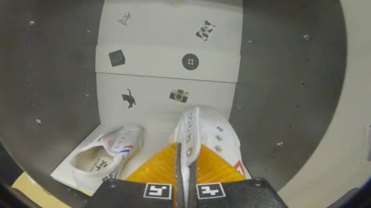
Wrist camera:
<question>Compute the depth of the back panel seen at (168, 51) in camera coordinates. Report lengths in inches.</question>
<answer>13.1</answer>
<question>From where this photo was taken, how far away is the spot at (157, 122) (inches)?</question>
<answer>15.7</answer>
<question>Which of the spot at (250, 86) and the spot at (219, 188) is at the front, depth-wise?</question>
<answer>spot at (219, 188)</answer>
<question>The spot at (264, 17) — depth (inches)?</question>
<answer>7.7</answer>
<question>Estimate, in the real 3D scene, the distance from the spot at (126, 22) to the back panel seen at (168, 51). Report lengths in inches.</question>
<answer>5.3</answer>
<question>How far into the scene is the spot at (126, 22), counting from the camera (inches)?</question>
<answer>11.7</answer>
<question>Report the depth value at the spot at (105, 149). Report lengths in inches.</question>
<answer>9.4</answer>
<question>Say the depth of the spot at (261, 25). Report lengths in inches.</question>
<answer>8.3</answer>
